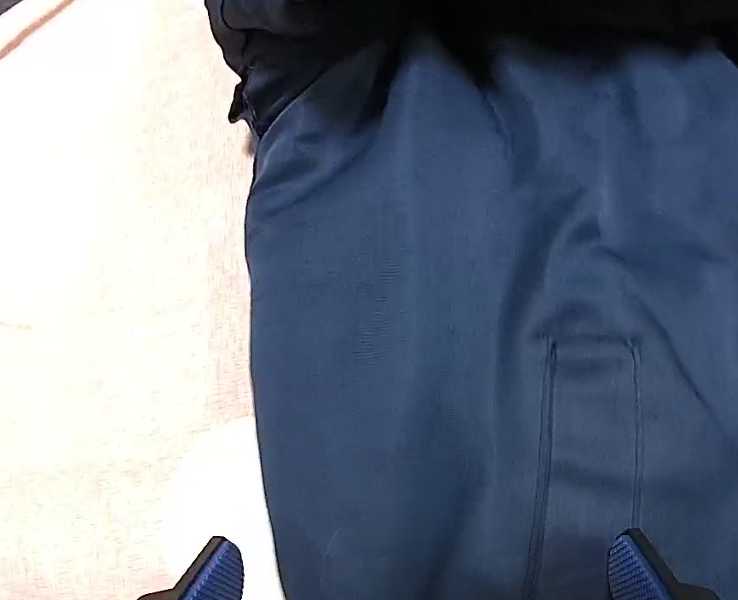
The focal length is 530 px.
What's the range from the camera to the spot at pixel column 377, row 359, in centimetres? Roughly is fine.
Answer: Approximately 14 cm
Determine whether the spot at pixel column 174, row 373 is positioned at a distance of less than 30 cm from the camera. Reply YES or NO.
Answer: YES
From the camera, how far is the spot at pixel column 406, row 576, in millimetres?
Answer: Approximately 116 mm
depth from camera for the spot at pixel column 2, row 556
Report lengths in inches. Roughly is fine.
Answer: Approximately 6 in
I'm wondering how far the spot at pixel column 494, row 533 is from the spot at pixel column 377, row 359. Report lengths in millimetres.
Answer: Approximately 54 mm
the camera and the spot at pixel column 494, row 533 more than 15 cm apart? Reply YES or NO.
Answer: NO
